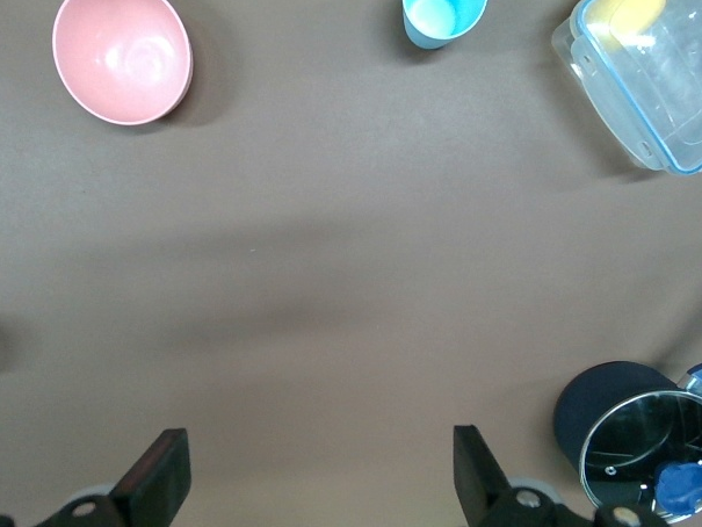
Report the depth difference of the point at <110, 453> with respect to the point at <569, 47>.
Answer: 0.142 m more distance.
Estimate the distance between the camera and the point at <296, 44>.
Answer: Estimated at 0.491 m.
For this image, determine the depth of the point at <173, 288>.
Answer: It's roughly 0.554 m from the lens.
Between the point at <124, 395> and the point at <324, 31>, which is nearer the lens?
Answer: The point at <324, 31>, by the look of it.
